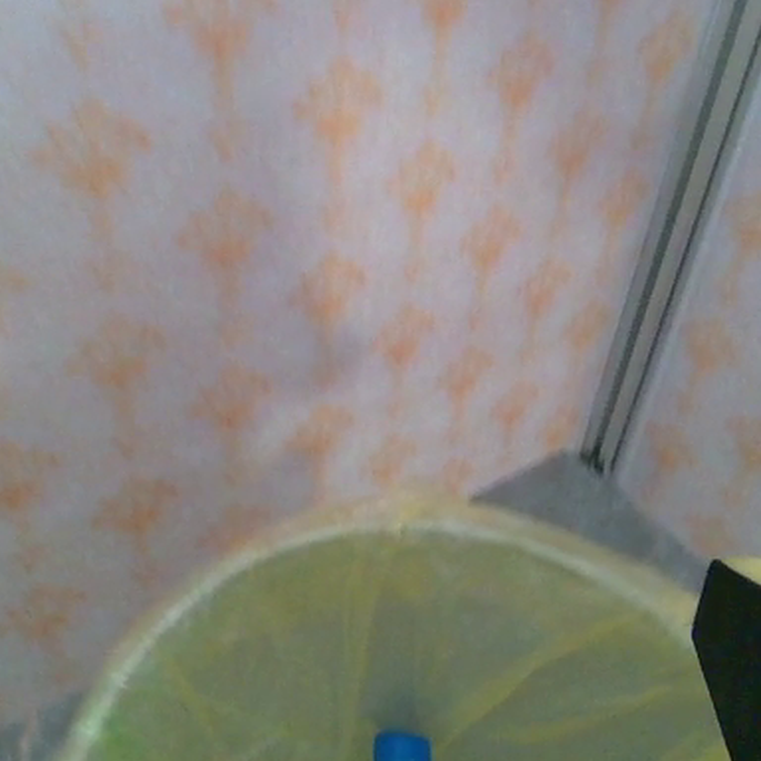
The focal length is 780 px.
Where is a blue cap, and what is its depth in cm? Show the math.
Position in the image: (403, 752)
Edge pixels: (373, 754), (429, 754)
Span in pixels = 429 - 373 = 56 px
Actual span ≈ 2.9 cm
Distance from the camera = focal length · actual span / span in pixels = 780 · 2.9 / 56 = 40.4 cm
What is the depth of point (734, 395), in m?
0.684
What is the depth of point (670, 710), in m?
0.307
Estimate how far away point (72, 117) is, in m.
0.364
